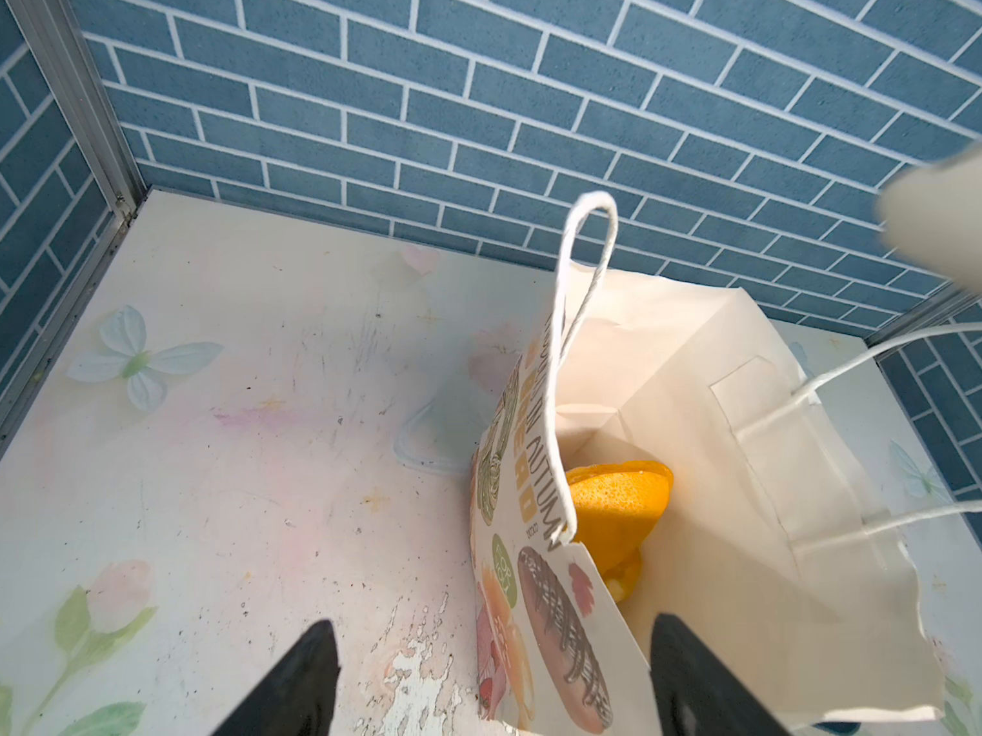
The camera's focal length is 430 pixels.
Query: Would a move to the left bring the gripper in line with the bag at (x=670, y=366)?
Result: No
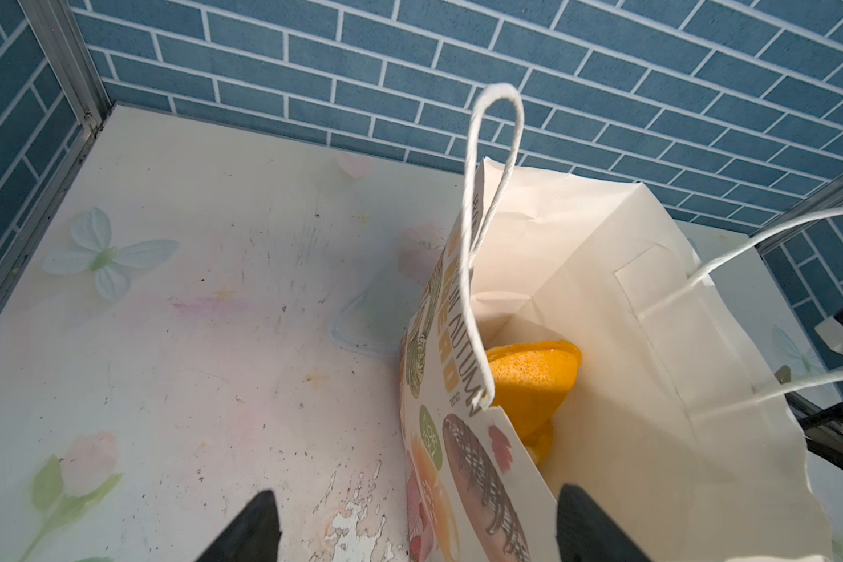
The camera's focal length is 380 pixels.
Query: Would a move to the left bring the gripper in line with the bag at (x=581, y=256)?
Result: No
